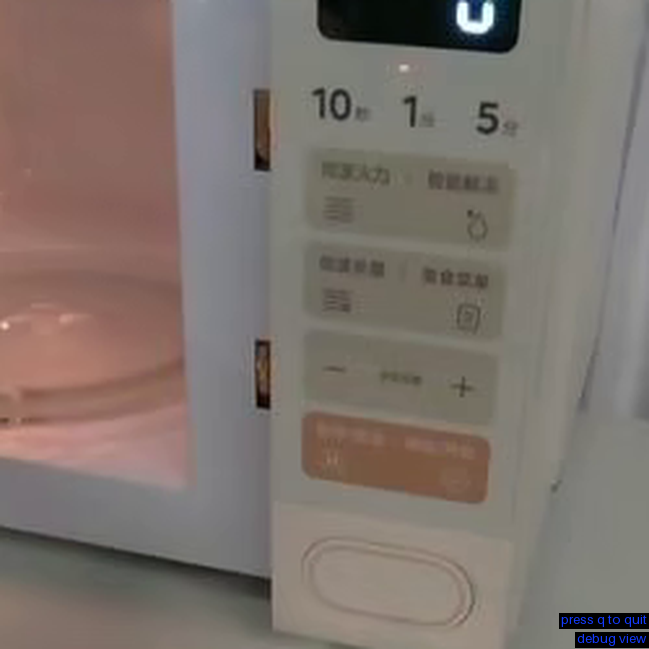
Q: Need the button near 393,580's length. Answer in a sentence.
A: That's around 2.3 inches.
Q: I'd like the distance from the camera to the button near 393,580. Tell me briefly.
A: Estimated at 13.1 inches.
